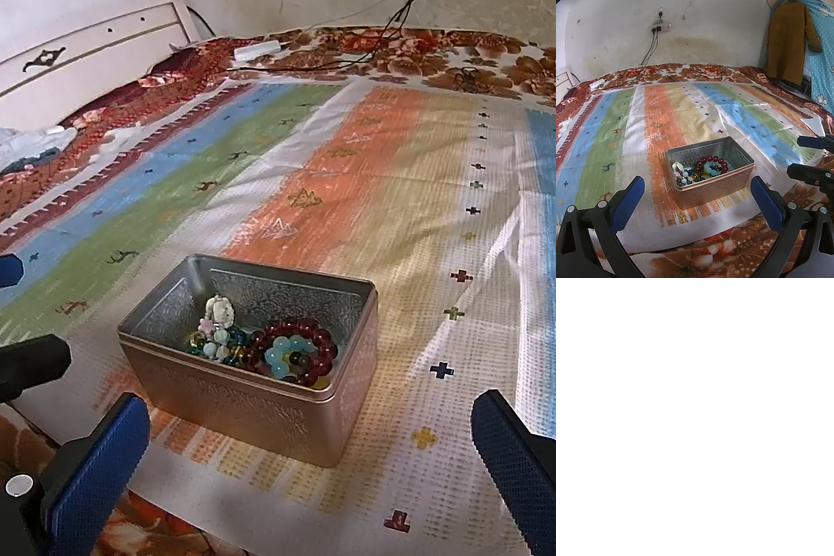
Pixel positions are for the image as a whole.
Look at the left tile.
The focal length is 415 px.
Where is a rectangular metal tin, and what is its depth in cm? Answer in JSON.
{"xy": [252, 419], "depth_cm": 22.2}
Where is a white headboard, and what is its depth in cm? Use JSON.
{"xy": [49, 69], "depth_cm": 85.4}
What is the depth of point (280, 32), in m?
1.172
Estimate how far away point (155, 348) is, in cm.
22.1
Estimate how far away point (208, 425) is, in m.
0.251
